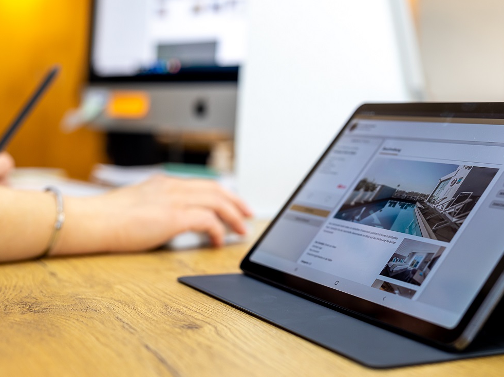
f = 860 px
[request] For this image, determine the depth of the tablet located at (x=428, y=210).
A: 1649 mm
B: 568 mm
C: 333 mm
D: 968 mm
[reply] B
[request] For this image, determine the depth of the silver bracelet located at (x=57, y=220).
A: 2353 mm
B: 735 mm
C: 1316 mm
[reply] B
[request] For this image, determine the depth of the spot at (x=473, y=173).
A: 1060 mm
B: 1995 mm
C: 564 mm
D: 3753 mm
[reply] C
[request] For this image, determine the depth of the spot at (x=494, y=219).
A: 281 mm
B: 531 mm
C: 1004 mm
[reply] B
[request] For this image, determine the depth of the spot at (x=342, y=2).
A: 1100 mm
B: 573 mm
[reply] A
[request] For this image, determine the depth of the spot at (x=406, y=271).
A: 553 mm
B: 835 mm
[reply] A
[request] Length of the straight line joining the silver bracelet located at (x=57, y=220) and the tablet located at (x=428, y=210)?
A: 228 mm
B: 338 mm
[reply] B
